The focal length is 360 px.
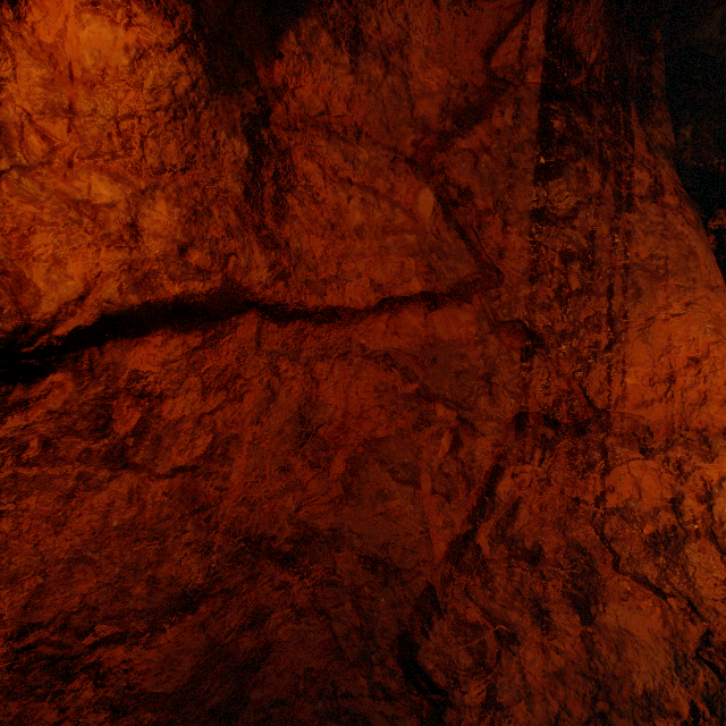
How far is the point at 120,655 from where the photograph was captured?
1.36 m

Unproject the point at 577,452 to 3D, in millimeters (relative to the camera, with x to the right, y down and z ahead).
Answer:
(1158, 480, 1956)

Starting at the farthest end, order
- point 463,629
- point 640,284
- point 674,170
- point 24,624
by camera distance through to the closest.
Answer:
point 674,170 > point 640,284 > point 463,629 > point 24,624

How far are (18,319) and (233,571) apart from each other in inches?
49.5

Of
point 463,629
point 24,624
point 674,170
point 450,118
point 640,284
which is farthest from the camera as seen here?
point 674,170

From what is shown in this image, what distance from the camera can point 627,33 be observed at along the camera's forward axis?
258cm

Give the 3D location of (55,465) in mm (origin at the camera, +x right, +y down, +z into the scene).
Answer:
(-1108, 369, 1306)

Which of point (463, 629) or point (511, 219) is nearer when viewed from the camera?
point (463, 629)

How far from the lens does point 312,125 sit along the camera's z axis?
177 centimetres

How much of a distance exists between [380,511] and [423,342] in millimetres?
867

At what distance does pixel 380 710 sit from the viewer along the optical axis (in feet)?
5.52

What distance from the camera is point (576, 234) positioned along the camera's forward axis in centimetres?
209

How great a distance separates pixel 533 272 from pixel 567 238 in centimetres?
32

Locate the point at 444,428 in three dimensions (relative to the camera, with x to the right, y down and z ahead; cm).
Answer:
(42, 34, 188)

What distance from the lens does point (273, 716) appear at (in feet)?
5.37

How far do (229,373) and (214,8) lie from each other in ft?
4.73

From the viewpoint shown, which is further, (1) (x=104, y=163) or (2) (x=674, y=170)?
(2) (x=674, y=170)

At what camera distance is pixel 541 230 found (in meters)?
2.05

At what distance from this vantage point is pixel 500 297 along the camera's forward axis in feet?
6.40

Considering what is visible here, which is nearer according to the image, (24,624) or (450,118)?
(24,624)

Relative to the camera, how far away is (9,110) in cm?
129

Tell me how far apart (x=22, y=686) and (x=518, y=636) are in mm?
2000

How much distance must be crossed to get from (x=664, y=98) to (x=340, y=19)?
2.67m
